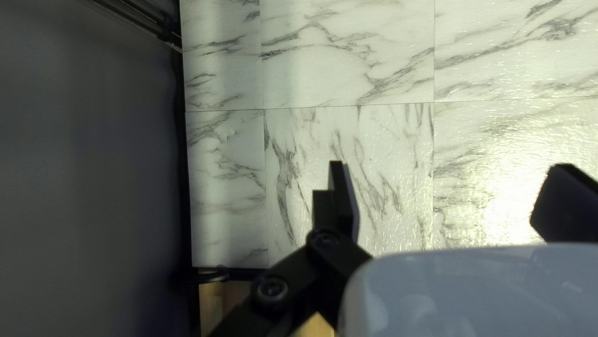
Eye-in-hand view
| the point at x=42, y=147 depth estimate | 15.4 inches |
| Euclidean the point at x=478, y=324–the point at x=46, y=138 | 18.7 inches |
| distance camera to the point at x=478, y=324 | 2.4 inches |
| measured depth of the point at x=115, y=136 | 19.9 inches |
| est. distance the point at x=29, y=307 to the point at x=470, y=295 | 18.8 inches |
